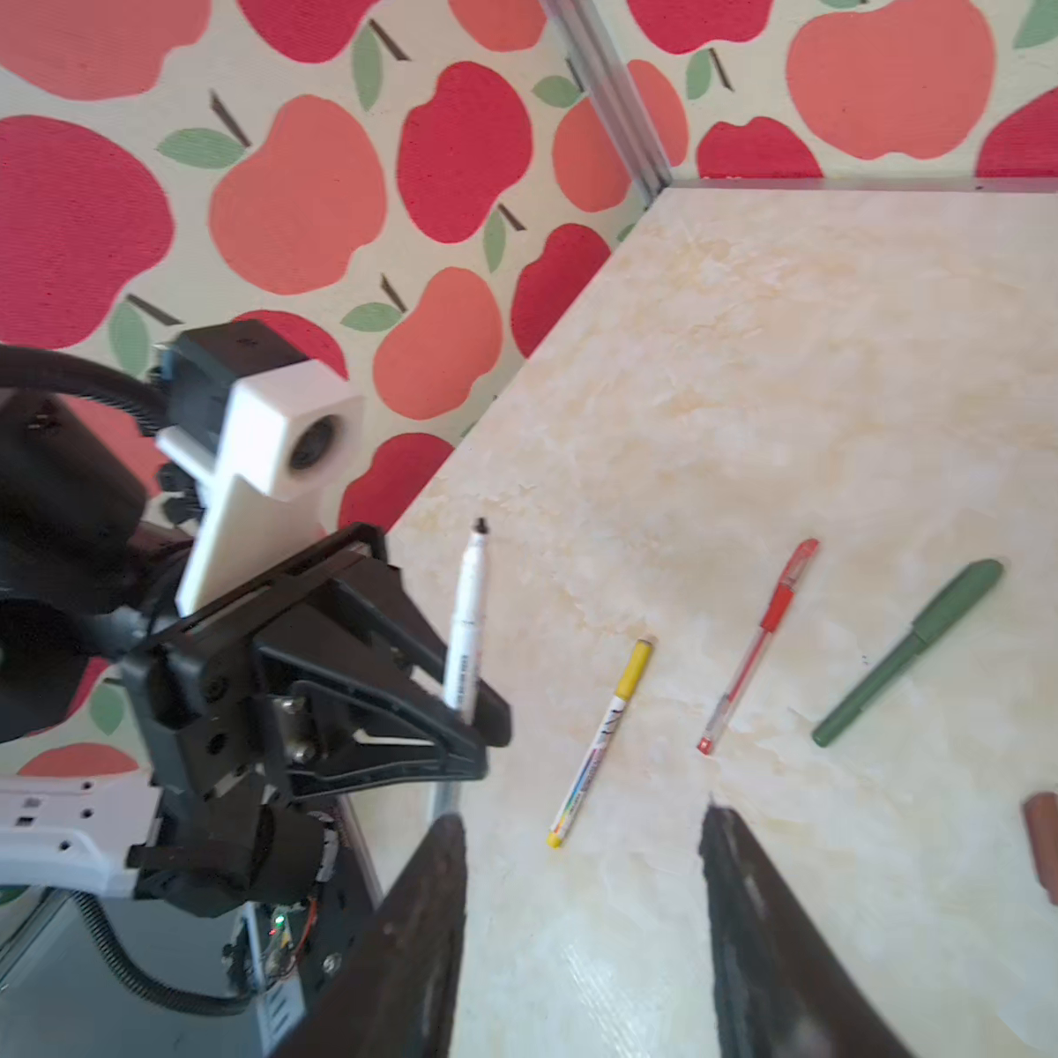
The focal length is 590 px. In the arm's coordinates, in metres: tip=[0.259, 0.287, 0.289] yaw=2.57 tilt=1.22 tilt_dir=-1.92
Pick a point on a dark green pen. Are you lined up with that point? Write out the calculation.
Dark green pen: pixel (953, 600)
Where the gripper would land if it went straight down: (887, 975)
Gap right in the picture ≈ 0.086 m
Gap up in the picture ≈ 0.157 m
Picture right, in the arm's axes = (cos(yaw), sin(yaw)) = (cos(2.57), sin(2.57)) = (-0.841, 0.541)
Picture up, in the arm's axes = (-sin(yaw), cos(yaw)) = (-0.541, -0.841)
Move = gap right × picture right + gap up × picture up = 0.086 × (-0.841, 0.541) + 0.157 × (-0.541, -0.841) = (-0.157, -0.086) m
Goal = tip + move = (0.259, 0.287) + (-0.157, -0.086) = (0.102, 0.201) m
Distance to move = √((-0.157)² + (-0.086)²) = 0.179 m
Lined up (within 0.02 m)? 0.179 ≥ 0.02, so no
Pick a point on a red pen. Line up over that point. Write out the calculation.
Red pen: pixel (806, 548)
Where the gripper would land if it went straight down: (887, 975)
Gap right in the picture ≈ 0.017 m, ignoring height (the point only appears left of the landing spot because of the viewpoint)
Gap up in the picture ≈ 0.217 m
Picture right, in the arm's axes = (cos(yaw), sin(yaw)) = (cos(2.57), sin(2.57)) = (-0.841, 0.541)
Picture up, in the arm's axes = (-sin(yaw), cos(yaw)) = (-0.541, -0.841)
Move = gap right × picture right + gap up × picture up = 0.017 × (-0.841, 0.541) + 0.217 × (-0.541, -0.841) = (-0.132, -0.173) m
Goal = tip + move = (0.259, 0.287) + (-0.132, -0.173) = (0.127, 0.114) m
Distance to move = √((-0.132)² + (-0.173)²) = 0.218 m
Already lined up (within 0.02 m)? 0.218 ≥ 0.02, so no
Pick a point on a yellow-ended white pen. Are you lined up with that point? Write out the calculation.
Yellow-ended white pen: pixel (641, 648)
Where the gripper would land if it went straight down: (887, 975)
Gap right in the picture ≈ -0.109 m
Gap up in the picture ≈ 0.181 m
Picture right, in the arm's axes = (cos(yaw), sin(yaw)) = (cos(2.57), sin(2.57)) = (-0.841, 0.541)
Picture up, in the arm's axes = (-sin(yaw), cos(yaw)) = (-0.541, -0.841)
Move = gap right × picture right + gap up × picture up = -0.109 × (-0.841, 0.541) + 0.181 × (-0.541, -0.841) = (-0.006, -0.211) m
Goal = tip + move = (0.259, 0.287) + (-0.006, -0.211) = (0.253, 0.076) m
Distance to move = √((-0.006)² + (-0.211)²) = 0.211 m
Lined up (within 0.02 m)? 0.211 ≥ 0.02, so no
